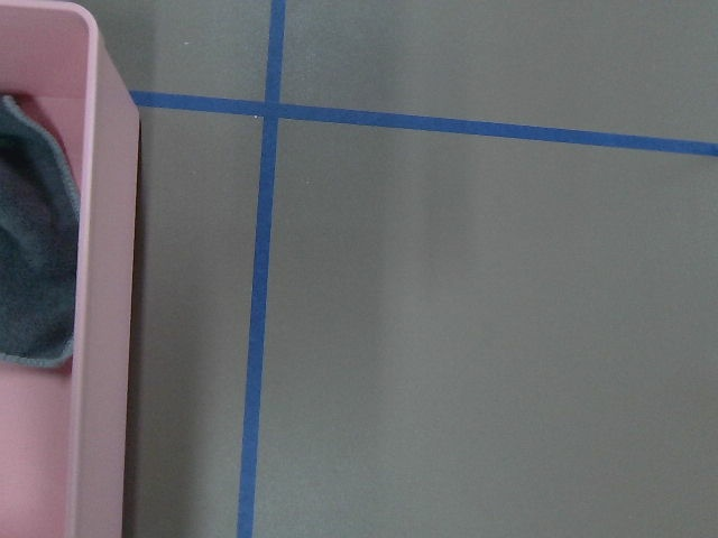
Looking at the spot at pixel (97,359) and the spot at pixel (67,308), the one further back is the spot at pixel (67,308).
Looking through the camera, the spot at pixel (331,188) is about 36 cm away.
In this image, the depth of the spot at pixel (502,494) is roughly 37 cm.
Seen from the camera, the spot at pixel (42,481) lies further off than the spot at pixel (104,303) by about 5 cm.
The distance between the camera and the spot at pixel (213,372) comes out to 35 cm.
